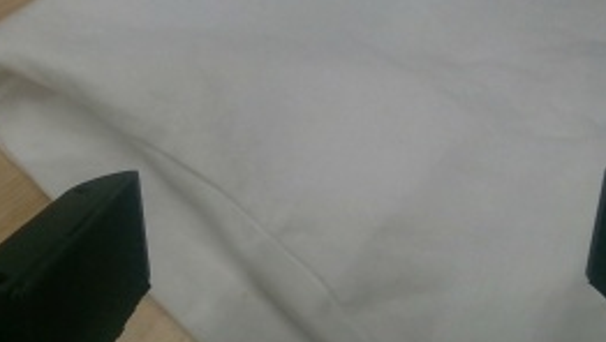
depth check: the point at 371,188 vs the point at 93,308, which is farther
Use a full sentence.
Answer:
Measured from the camera, the farther of the point at 371,188 and the point at 93,308 is the point at 371,188.
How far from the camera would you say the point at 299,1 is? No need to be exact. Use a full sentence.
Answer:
The point at 299,1 lies at roughly 191 millimetres from the camera.
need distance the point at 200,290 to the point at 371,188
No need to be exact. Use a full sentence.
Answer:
In the real scene, the point at 200,290 and the point at 371,188 are separated by 59 millimetres, point to point.
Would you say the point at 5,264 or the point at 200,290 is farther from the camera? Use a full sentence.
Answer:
Between the point at 5,264 and the point at 200,290, the greater distance from the camera belongs to the point at 200,290.
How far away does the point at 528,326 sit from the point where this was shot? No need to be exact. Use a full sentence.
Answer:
The distance between the lens and the point at 528,326 is 137 millimetres.
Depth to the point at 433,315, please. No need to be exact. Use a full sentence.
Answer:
The point at 433,315 is at a depth of 139 millimetres.
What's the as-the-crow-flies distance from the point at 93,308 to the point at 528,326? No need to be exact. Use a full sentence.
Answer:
The point at 93,308 and the point at 528,326 are 114 millimetres apart.
